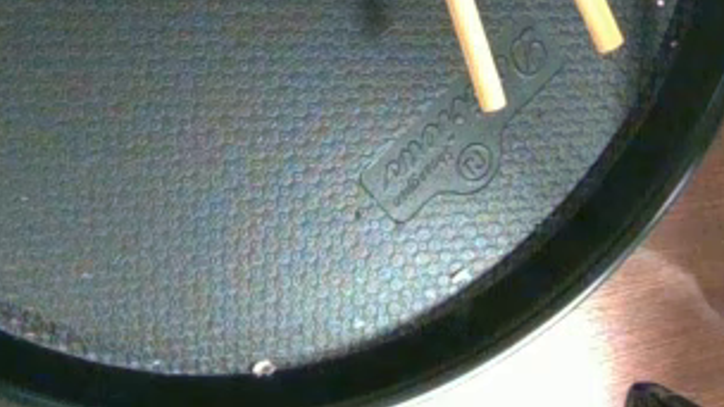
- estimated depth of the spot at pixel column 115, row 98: 22.7 cm
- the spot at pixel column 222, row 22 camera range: 23.4 cm
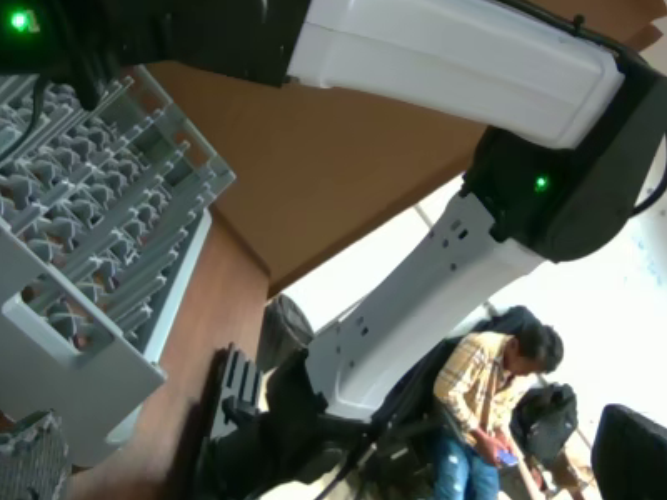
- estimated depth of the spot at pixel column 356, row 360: 41.3 cm
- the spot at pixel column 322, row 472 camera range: 45.7 cm
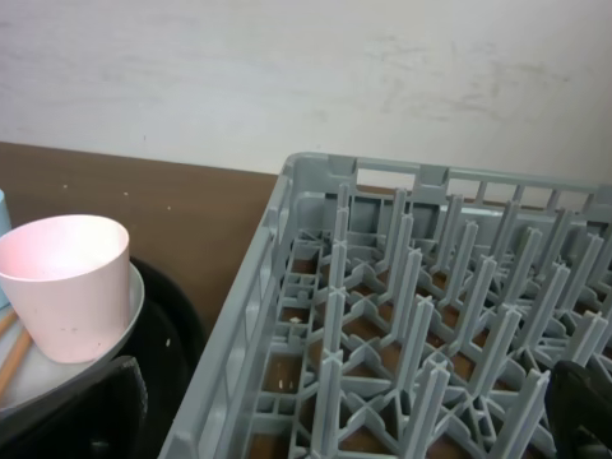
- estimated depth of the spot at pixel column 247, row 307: 23.7 cm
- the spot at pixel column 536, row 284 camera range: 38.9 cm
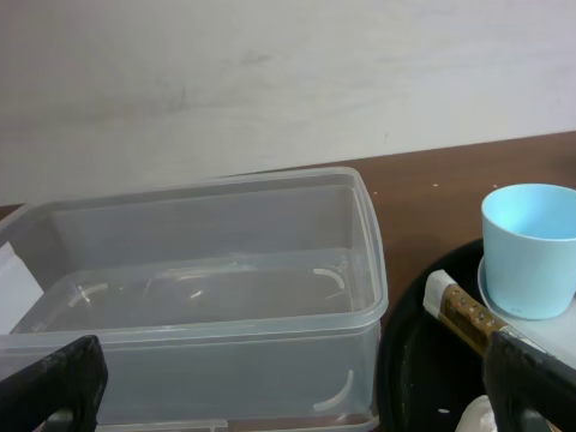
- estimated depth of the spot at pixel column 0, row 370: 23.0 cm
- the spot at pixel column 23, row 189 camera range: 64.3 cm
